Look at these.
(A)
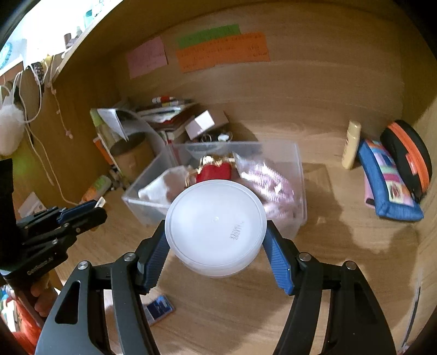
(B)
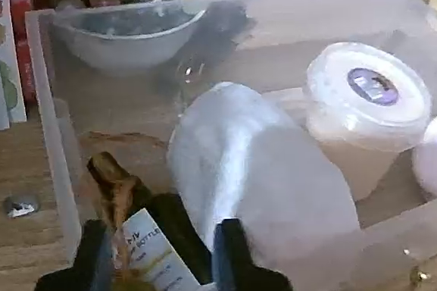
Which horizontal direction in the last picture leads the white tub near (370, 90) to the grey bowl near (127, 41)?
left
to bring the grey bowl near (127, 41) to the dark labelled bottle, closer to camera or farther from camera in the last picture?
closer
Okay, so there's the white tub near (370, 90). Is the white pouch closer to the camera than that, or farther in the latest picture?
closer
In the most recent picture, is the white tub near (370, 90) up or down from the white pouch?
up
